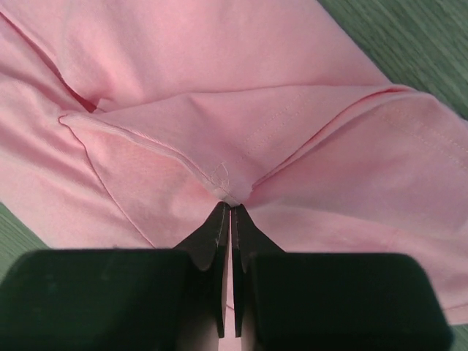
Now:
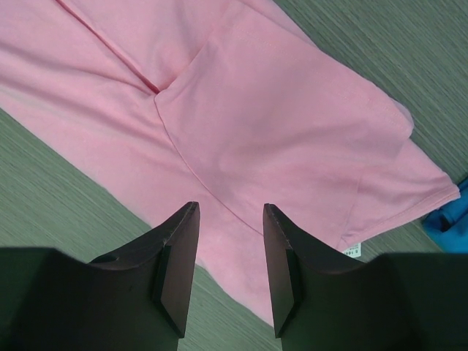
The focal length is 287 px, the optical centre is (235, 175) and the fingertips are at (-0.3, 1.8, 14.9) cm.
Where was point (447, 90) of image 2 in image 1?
out of view
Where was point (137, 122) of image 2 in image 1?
[46, 143]
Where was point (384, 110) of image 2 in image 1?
[449, 143]
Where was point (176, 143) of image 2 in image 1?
[103, 176]
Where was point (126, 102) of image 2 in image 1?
[30, 115]
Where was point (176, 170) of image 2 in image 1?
[106, 216]
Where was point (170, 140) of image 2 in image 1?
[93, 171]
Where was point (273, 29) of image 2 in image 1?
out of view
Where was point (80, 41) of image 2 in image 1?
out of view
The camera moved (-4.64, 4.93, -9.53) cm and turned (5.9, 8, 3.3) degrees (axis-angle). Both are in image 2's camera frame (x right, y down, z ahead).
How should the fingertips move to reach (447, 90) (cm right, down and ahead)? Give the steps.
In image 1: out of view, so can't triangulate
Depth by eye ≈ 25.1 cm
Right of the camera ≈ 18.9 cm
Down from the camera ≈ -7.5 cm
Offset = (right, down, depth) − fingertips = (18.9, -7.5, 25.1) − (-0.3, 1.8, 14.9) = (19.2, -9.3, 10.2) cm
If I closed now, would that point be between the fingertips? no
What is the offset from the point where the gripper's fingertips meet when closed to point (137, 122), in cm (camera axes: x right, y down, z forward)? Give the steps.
In image 1: (46, 143)
Lens distortion: small
With the camera's turn undone = (46, 143) rotated by (-5.9, -8, -3.3) degrees = (-18, 184)
Disparity in x = -18 − 137 = -155 px
Pixels from centre = -18 − 235 = -253 px
Depth = (focal length × move right − pixels from centre × move ahead) / disparity = (287 × (-4.64) − (-253) × (-9.53)) / (-155) = (-1331.68 − 2411.09) / (-155) = -3742.77 / (-155) = 24.1 cm
Right of the camera = (x − centre x) × depth / focal length = (137 − 235) × 24.1 / 287 = -8.2 cm
Down from the camera = (y − centre y) × depth / focal length = (122 − 175) × 24.1 / 287 = -4.5 cm
Offset = (right, down, depth) − fingertips = (-8.2, -4.5, 24.1) − (-0.3, 1.8, 14.9) = (-7.9, -6.3, 9.2) cm
If I closed now, would that point be between the fingertips? no
